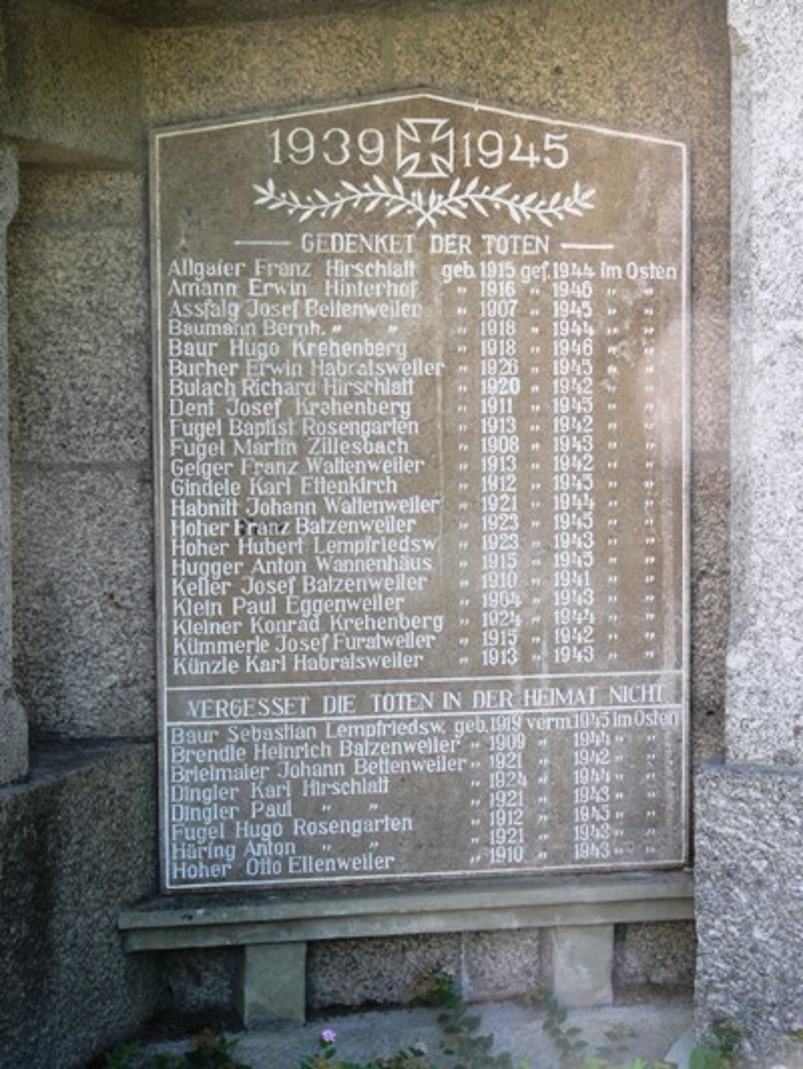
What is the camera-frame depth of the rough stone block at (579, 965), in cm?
389.5
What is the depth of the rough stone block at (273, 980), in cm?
380.9
